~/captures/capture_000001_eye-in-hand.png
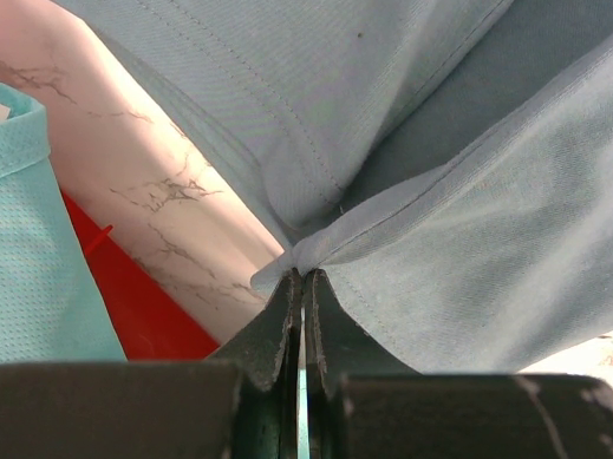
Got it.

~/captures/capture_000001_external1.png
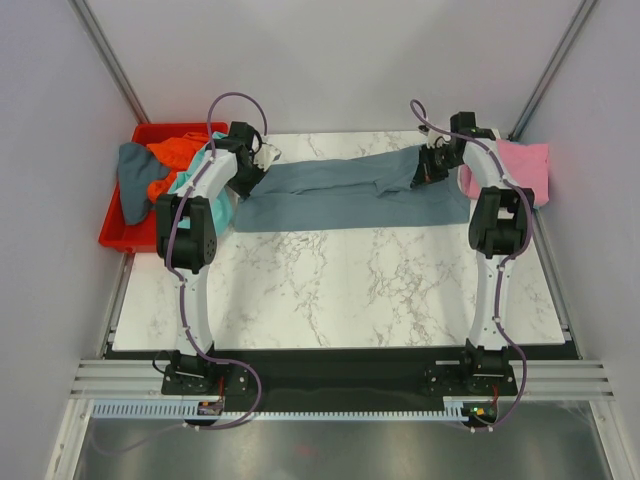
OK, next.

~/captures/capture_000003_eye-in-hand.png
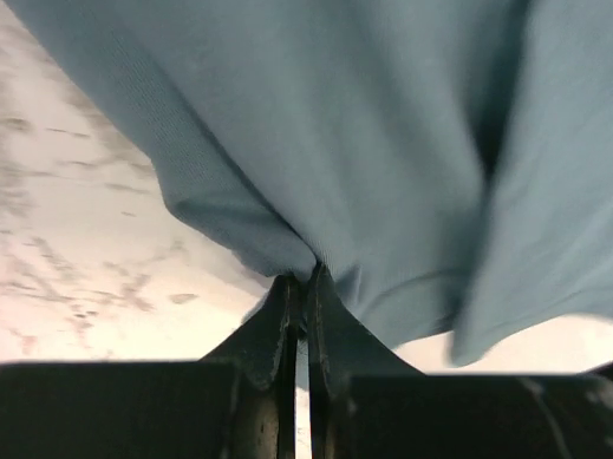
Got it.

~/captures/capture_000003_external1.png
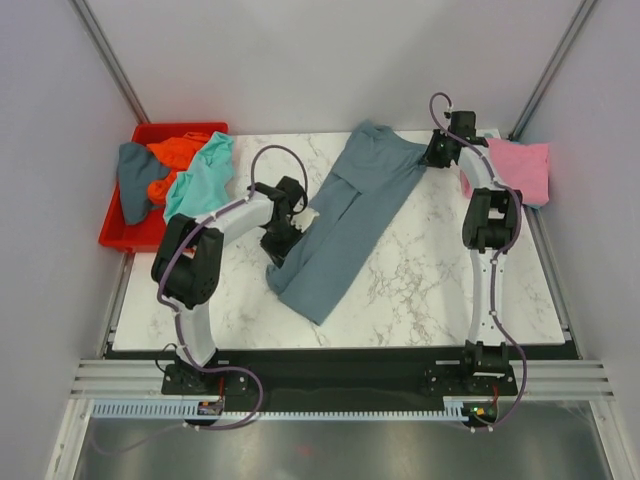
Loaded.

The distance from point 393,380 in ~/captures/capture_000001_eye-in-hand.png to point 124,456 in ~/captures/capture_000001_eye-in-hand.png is 0.019 m.
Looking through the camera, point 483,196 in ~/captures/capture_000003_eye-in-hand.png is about 0.158 m away.
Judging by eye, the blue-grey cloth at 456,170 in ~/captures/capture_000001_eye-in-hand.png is 0.150 m from the camera.
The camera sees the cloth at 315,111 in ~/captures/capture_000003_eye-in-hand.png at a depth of 0.129 m.
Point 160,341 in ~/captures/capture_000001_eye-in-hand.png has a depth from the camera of 0.204 m.
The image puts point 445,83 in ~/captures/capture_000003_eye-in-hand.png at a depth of 0.126 m.
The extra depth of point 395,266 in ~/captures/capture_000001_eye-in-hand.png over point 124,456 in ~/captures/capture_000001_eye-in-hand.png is 0.141 m.
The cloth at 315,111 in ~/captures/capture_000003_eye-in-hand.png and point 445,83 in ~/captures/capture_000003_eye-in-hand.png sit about 0.037 m from each other.
